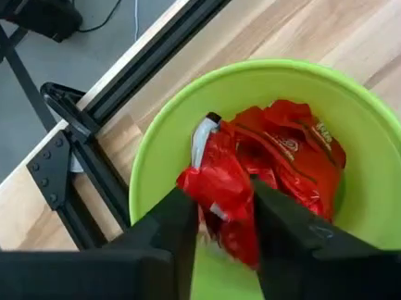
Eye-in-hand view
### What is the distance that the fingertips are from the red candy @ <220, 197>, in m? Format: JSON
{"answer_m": 0.018}

